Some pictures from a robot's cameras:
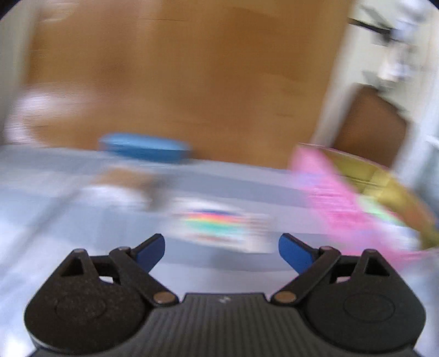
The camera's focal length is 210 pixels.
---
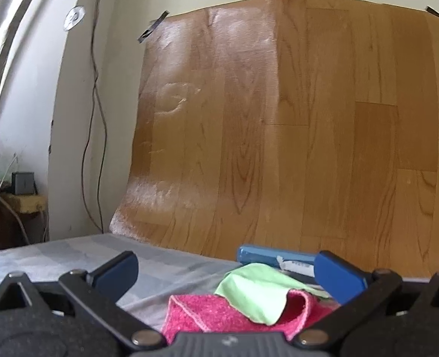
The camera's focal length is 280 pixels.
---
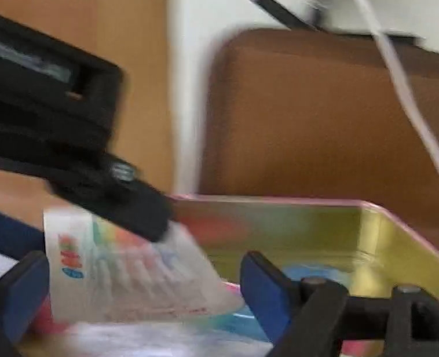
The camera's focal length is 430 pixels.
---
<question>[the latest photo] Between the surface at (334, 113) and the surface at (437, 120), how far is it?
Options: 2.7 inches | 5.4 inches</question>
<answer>5.4 inches</answer>
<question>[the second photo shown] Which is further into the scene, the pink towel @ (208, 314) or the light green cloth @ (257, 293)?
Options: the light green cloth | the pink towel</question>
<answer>the light green cloth</answer>
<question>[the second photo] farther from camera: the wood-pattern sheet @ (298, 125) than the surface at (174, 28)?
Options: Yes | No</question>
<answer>No</answer>
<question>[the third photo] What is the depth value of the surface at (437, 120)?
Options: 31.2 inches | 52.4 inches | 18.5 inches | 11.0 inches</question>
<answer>18.5 inches</answer>
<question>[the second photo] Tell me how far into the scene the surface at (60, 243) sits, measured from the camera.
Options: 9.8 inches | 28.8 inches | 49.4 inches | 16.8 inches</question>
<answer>16.8 inches</answer>
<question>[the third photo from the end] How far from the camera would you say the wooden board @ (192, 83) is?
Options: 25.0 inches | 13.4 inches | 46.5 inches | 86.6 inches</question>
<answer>13.4 inches</answer>
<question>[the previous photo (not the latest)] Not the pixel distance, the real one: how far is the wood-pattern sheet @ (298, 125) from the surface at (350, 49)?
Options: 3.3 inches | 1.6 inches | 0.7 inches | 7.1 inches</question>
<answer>7.1 inches</answer>
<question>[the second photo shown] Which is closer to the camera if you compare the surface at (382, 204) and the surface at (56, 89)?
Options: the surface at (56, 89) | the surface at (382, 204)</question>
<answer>the surface at (382, 204)</answer>
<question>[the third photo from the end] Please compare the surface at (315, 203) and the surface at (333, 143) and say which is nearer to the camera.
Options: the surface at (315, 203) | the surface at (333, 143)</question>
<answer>the surface at (315, 203)</answer>
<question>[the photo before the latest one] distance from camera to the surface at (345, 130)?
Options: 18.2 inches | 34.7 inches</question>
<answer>18.2 inches</answer>
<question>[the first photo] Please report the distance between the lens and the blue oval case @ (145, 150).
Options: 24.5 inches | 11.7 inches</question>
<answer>11.7 inches</answer>
